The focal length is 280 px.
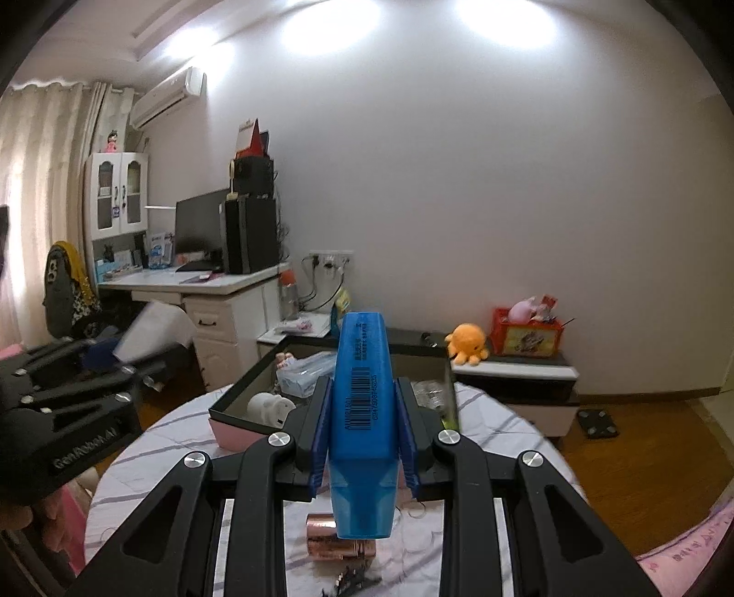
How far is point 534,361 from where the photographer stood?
1085 mm

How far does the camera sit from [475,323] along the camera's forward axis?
1.371m

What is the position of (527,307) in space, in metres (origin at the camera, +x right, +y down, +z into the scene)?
(0.747, -0.033, 1.119)

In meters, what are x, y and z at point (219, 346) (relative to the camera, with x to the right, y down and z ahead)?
(-0.644, 0.142, 1.171)

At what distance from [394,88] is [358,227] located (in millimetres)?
790

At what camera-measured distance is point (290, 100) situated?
1.243 meters

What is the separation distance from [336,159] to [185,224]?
1.032 m

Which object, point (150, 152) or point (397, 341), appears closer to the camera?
point (397, 341)

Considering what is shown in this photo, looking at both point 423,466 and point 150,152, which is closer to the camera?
point 423,466

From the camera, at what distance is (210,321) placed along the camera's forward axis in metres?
1.134

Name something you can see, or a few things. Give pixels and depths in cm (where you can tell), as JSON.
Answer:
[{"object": "copper-coloured cylinder", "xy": [336, 542], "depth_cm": 16.2}, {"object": "pale blue plastic packet", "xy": [304, 374], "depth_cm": 35.8}, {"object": "box", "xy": [238, 415]}]

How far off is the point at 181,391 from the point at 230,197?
1.236 metres

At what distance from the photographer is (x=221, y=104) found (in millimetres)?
1343

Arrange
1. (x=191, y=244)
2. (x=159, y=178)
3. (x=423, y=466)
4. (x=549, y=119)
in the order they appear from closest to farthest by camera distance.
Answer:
1. (x=423, y=466)
2. (x=549, y=119)
3. (x=191, y=244)
4. (x=159, y=178)

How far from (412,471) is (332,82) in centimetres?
171.4

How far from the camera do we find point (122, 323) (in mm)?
1388

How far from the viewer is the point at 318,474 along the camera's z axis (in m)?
0.070

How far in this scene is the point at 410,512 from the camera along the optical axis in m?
0.218
